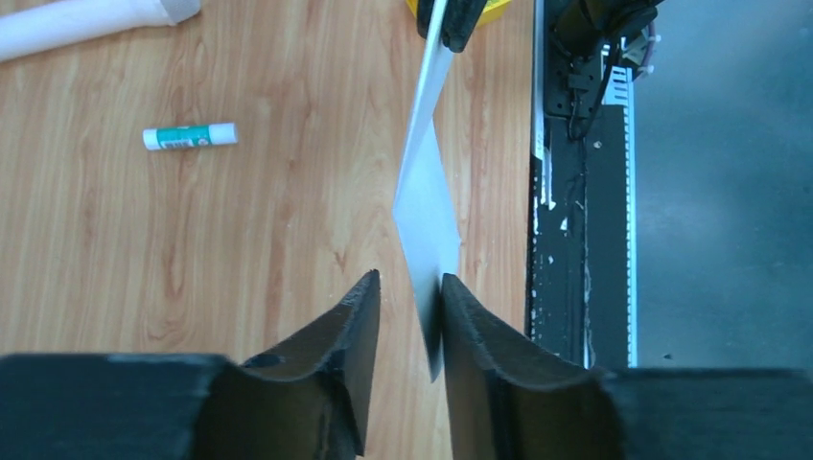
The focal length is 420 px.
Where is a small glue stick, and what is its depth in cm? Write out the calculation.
Pixel: (207, 134)
Edge pixels: (143, 140), (237, 133)
Size in the image = sqrt((237 - 143)**2 + (140 - 133)**2) = 94 px
Actual size ~ 8.5 cm
Depth = focal length * actual size / size in the image = 420 * 8.5 / 94 = 38.0 cm
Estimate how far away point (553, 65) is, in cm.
48.4
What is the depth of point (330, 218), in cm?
42.8
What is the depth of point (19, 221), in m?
0.377
